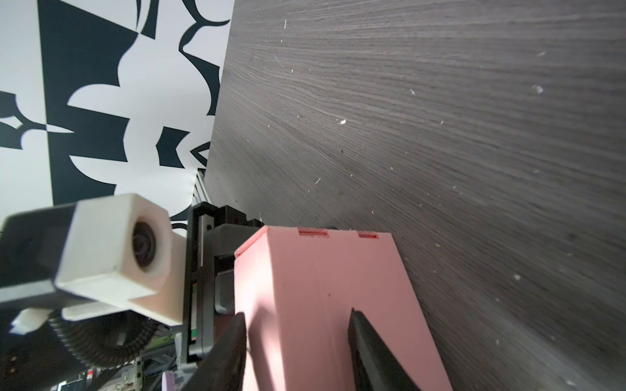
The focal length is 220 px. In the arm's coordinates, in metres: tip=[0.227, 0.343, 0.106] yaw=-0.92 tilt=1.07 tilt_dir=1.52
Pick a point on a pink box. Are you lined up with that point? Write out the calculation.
Pink box: at (307, 273)
Going straight down, the gripper lands at: (296, 322)
Error right in the picture ≈ 0.001 m
Error up in the picture ≈ 0.018 m
Picture right, in the arm's axes = (cos(yaw), sin(yaw)) = (cos(-0.92), sin(-0.92)) = (0.606, -0.796)
Picture up, in the arm's axes = (-sin(yaw), cos(yaw)) = (0.796, 0.606)
Move = error right × picture right + error up × picture up = 0.001 × (0.606, -0.796) + 0.018 × (0.796, 0.606) = (0.015, 0.010) m
Target = tip + move = (0.227, 0.343) + (0.015, 0.010) = (0.242, 0.353) m
Distance to move = √(0.015² + 0.010²) = 0.018 m
Lined up (within 0.02 m)? 0.018 < 0.02, so yes
